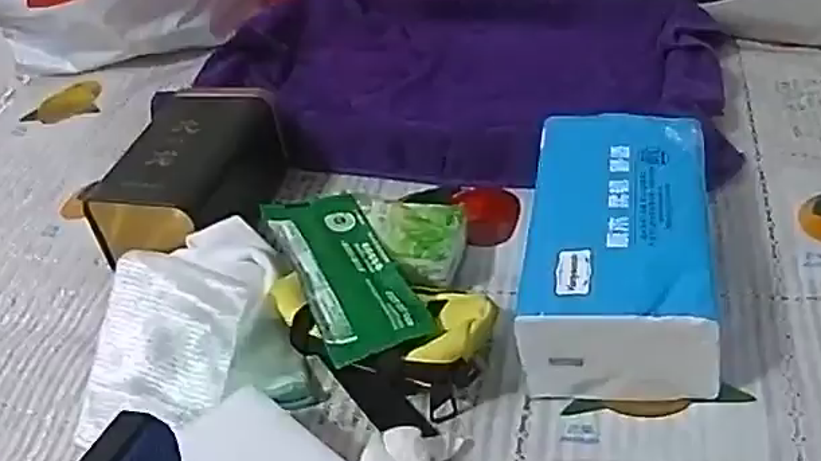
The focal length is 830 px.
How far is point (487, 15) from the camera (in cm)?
66.9
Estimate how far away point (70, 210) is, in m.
0.52
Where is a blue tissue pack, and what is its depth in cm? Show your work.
Location: (622, 257)
Edge pixels: (522, 260), (714, 260)
Apparent size = 714 - 522 = 192 px
Physical size ≈ 8.6 cm
Depth = focal length * physical size / apparent size = 830 * 8.6 / 192 = 37.2 cm
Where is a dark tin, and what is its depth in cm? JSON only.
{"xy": [174, 176], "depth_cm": 43.5}
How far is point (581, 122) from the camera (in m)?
0.46
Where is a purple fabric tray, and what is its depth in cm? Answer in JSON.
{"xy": [476, 69], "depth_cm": 62.2}
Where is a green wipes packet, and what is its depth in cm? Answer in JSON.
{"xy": [348, 297], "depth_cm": 38.3}
